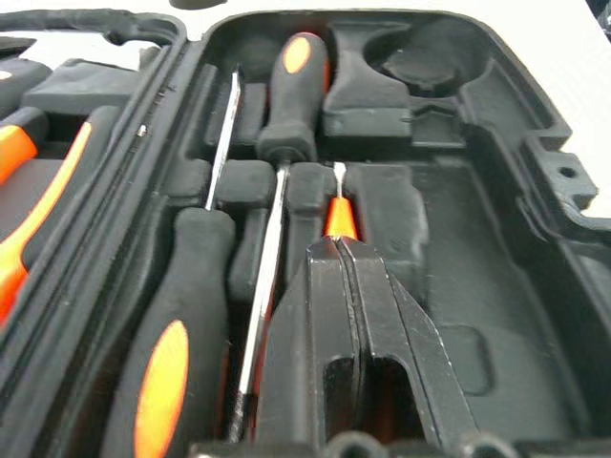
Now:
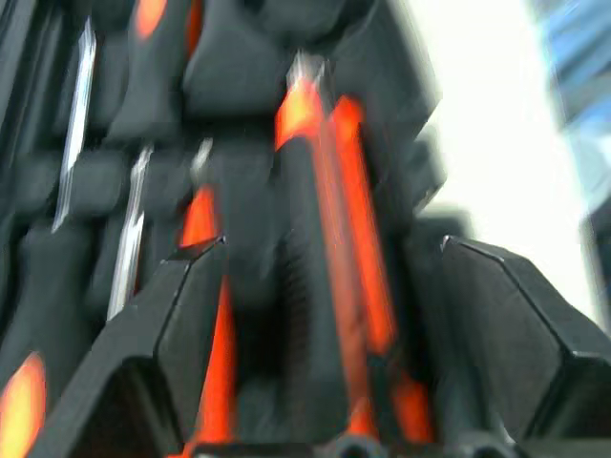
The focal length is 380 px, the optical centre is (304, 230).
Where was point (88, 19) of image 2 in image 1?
[235, 71]
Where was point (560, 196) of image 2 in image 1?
out of view
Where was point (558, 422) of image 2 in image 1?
on the gripper
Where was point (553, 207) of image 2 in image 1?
out of view
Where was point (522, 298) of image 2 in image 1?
on the gripper
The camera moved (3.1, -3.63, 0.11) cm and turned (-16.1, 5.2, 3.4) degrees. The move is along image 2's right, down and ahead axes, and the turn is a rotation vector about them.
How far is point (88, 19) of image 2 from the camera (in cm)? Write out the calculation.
Match in image 1: (235, 71)
Lens distortion: small
Without the rotation = (235, 71) rotated by (16.1, -5.2, -3.4) degrees = (167, -75)
Parallax in y = -75 − 19 = -94 px
Pixels from centre = -75 − 230 = -305 px
Depth = (focal length × move down − pixels from centre × move ahead) / parallax = (380 × (-3.63) − (-305) × 0.11) / (-94) = (-1379.4 − (-33.55)) / (-94) = -1345.85 / (-94) = 14.3 cm
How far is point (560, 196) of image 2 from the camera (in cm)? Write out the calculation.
Match in image 1: out of view, so can't triangulate
Estimated depth ≈ 14.5 cm
